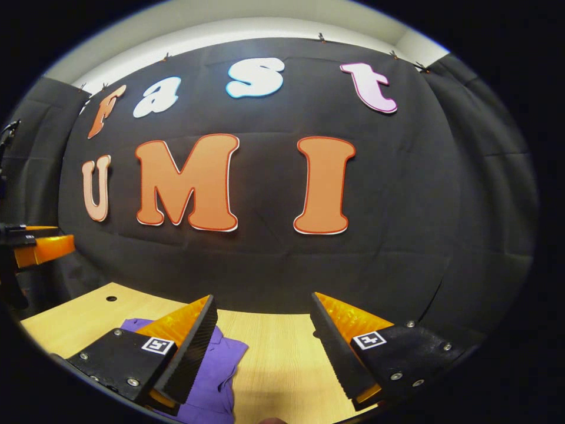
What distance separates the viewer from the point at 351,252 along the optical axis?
538 mm

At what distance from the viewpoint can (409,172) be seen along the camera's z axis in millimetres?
485

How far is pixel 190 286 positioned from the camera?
1.866 ft

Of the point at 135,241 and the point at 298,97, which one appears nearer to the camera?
the point at 298,97

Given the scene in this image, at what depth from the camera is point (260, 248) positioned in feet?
1.722

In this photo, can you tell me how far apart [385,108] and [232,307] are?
932 mm

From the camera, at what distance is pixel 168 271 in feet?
1.797

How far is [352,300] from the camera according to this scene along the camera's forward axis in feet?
1.925

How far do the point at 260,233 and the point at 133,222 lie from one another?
0.444 m

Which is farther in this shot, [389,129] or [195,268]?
[195,268]

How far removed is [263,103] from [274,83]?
0.094 m

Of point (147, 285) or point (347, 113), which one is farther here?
point (147, 285)

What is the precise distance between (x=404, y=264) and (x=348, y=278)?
0.713 ft

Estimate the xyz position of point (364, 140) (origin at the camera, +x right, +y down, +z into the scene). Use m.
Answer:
(0.236, -0.227, 0.467)

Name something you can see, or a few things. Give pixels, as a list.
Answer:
- garment (217, 365)

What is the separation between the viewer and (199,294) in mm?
582

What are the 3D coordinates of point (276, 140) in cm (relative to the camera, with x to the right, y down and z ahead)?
(-1.0, -21.1, 46.2)

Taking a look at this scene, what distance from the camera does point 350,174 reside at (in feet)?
1.589
